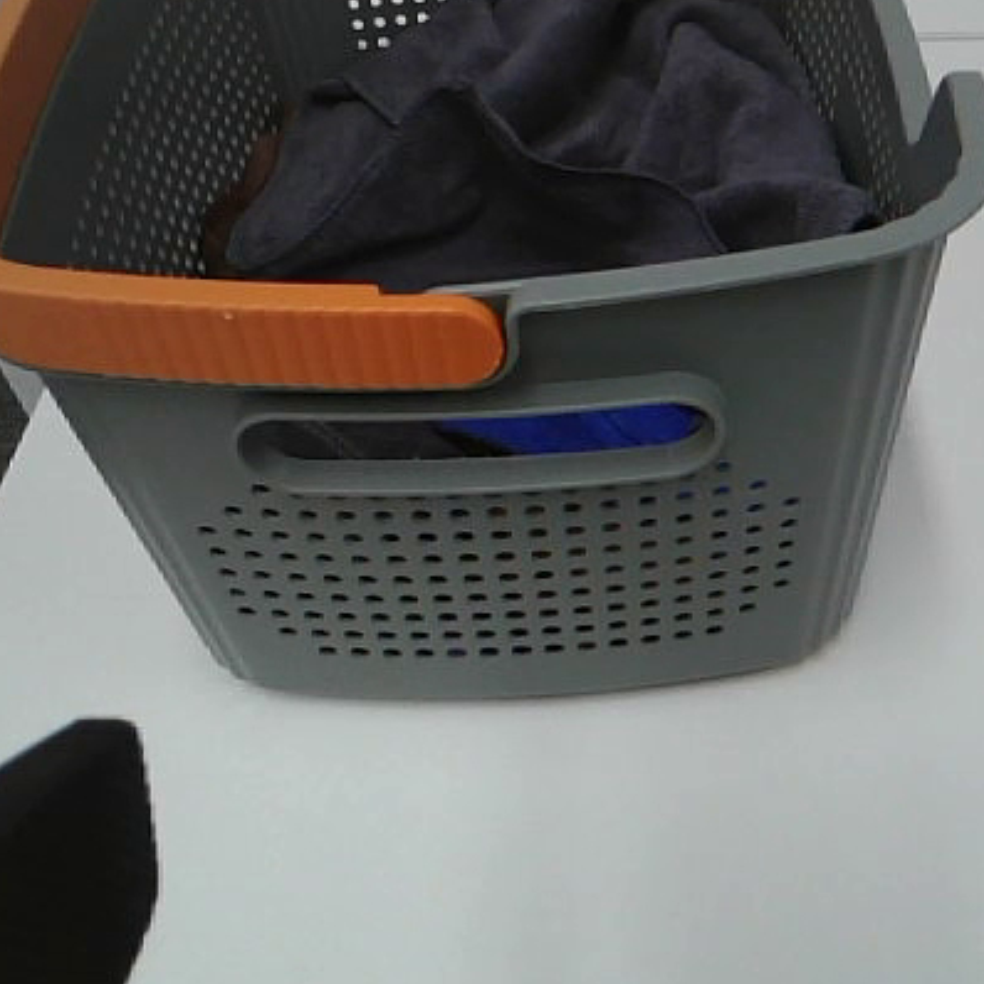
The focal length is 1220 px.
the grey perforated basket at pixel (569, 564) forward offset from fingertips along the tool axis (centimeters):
22.0
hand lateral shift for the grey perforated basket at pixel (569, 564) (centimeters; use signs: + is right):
-1.6
